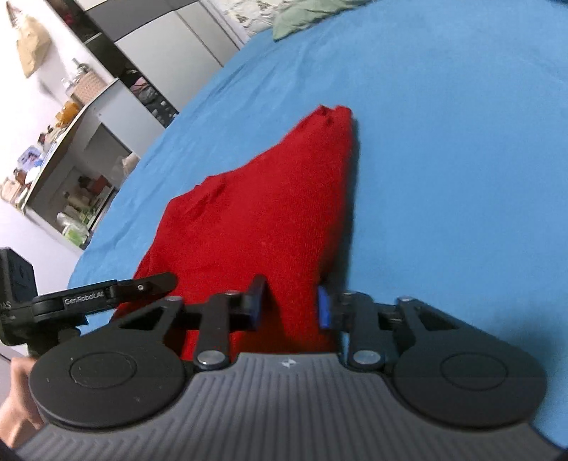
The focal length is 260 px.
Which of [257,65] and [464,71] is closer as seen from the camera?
[464,71]

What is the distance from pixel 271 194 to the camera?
18.0 cm

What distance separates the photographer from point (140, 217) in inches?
17.95

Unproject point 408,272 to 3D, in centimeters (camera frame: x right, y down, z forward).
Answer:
(6.7, 2.6, 13.5)

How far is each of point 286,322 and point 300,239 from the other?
0.05 metres

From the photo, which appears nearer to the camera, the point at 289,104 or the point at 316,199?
the point at 316,199

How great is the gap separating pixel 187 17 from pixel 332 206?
1.74 metres

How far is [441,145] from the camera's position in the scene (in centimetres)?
17.2

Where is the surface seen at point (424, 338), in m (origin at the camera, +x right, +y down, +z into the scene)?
(0.038, 0.031, 0.062)

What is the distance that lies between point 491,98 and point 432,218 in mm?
147

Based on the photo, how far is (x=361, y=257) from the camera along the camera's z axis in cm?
15.8

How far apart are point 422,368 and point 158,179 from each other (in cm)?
57.7

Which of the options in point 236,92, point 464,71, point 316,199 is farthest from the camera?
point 236,92

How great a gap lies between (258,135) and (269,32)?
112.4 centimetres

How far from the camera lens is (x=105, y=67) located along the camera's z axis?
0.78 m

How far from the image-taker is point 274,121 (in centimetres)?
36.5

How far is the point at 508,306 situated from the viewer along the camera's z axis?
0.09 meters

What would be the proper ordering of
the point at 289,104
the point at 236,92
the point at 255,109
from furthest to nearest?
the point at 236,92, the point at 255,109, the point at 289,104

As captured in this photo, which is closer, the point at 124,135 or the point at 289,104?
the point at 289,104

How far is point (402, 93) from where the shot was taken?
0.790ft

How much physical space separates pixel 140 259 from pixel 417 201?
14.36 inches

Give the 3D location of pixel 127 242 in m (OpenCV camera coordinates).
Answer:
(-0.297, 0.030, 0.423)

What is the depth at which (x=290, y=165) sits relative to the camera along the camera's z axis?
7.52 inches
